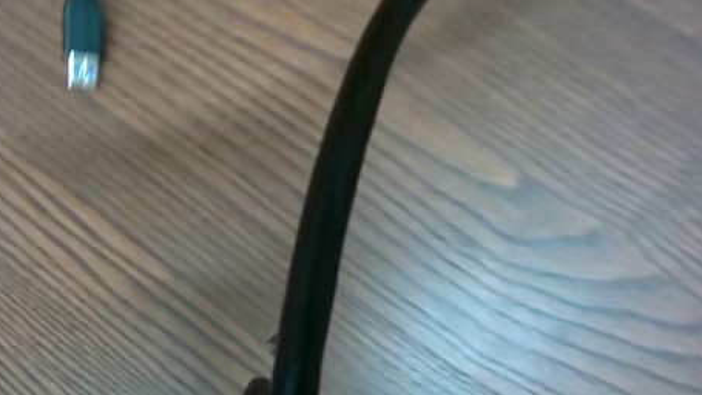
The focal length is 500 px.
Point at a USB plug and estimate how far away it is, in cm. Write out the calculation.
Pixel: (81, 10)
Edges: (64, 20), (102, 20)
Size in pixels = 102 - 64 = 38 px
Physical size: about 1.7 cm
Distance from the camera = focal length * physical size / size in pixels = 500 * 1.7 / 38 = 22.4 cm
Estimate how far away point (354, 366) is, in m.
0.21
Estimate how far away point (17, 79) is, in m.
0.23
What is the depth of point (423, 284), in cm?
20.9
